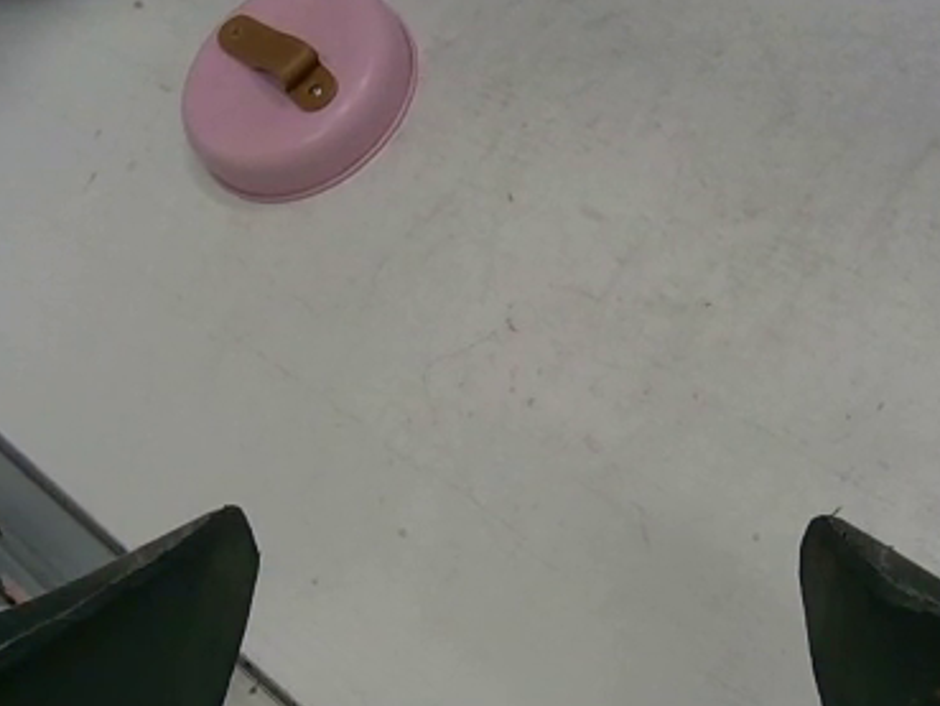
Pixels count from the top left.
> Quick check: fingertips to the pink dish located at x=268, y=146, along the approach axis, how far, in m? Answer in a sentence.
The along-axis distance from the fingertips to the pink dish works out to 0.277 meters.
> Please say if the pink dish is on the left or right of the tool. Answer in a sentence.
The lateral correction needed for the pink dish is to the left.
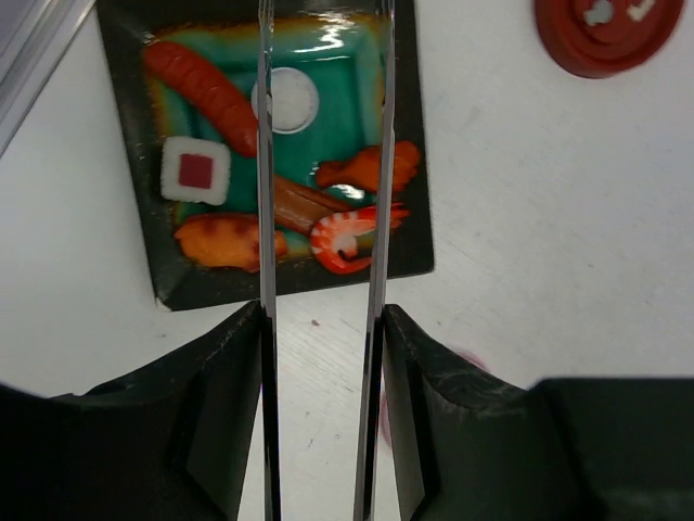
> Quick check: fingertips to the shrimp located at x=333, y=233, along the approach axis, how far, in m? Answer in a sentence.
The along-axis distance from the fingertips to the shrimp located at x=333, y=233 works out to 0.125 meters.
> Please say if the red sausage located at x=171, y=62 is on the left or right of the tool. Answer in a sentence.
The lateral correction needed for the red sausage is to the left.
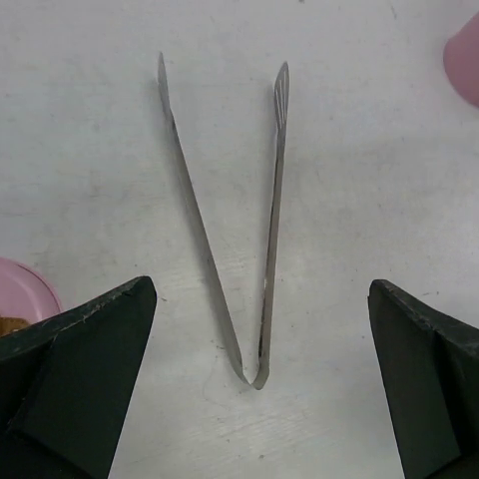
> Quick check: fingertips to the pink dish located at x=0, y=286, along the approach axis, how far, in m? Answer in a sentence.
The along-axis distance from the fingertips to the pink dish located at x=0, y=286 works out to 0.056 meters.
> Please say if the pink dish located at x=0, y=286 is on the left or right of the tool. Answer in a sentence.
The lateral correction needed for the pink dish located at x=0, y=286 is to the left.
